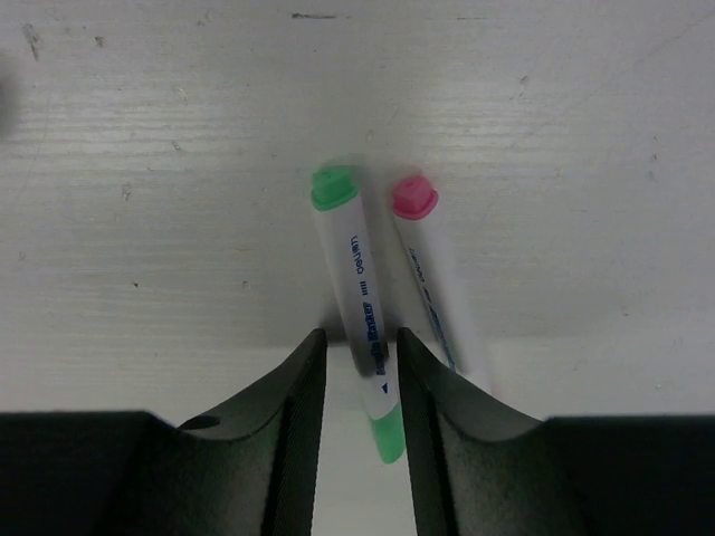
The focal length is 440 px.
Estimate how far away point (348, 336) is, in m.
0.140
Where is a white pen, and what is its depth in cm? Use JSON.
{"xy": [336, 200], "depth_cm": 11.3}
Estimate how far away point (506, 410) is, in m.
0.082
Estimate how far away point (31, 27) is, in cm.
9.5
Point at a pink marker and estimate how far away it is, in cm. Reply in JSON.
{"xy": [416, 200], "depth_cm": 11.2}
